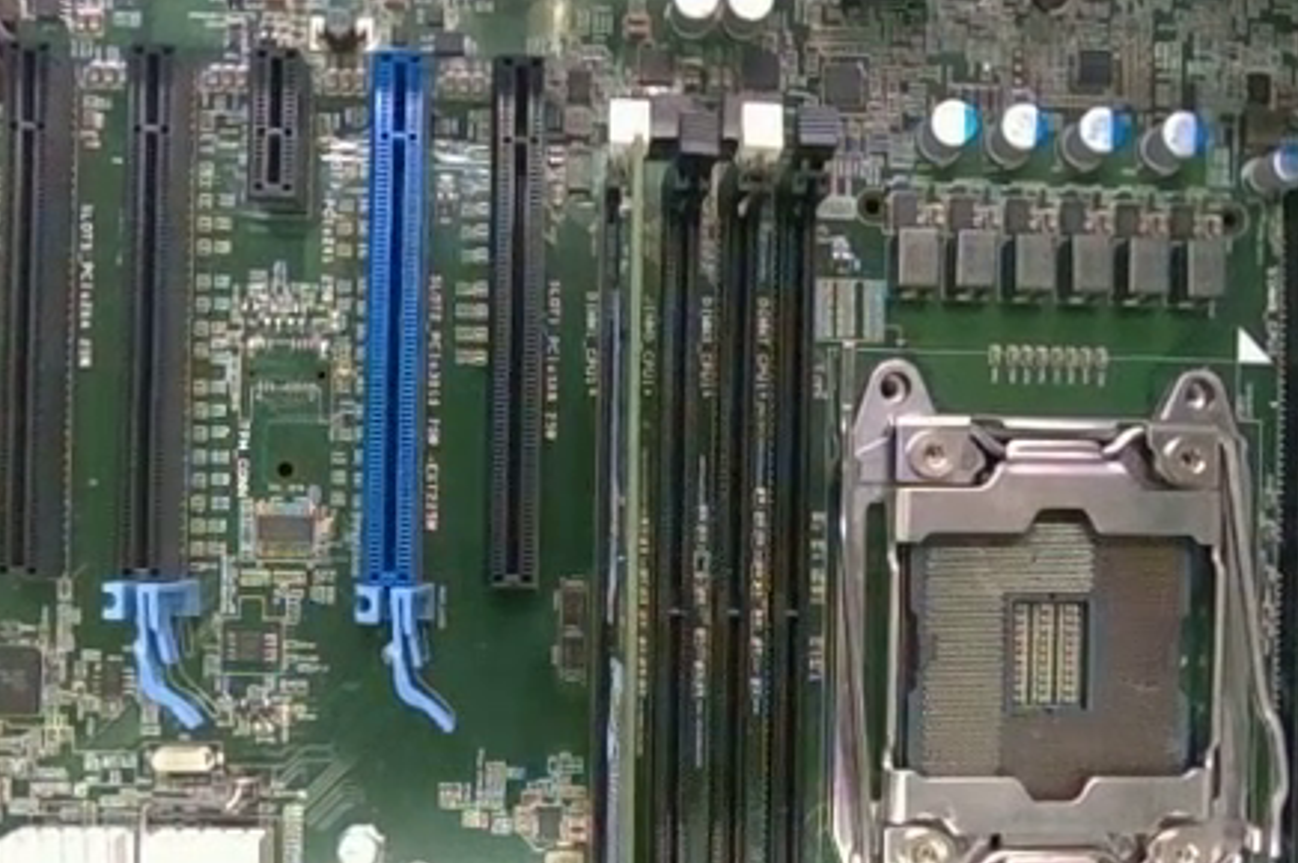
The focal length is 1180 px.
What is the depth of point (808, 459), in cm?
20.7
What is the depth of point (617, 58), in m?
0.21
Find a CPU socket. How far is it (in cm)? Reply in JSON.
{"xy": [1055, 715], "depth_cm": 20.9}
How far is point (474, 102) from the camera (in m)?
0.21
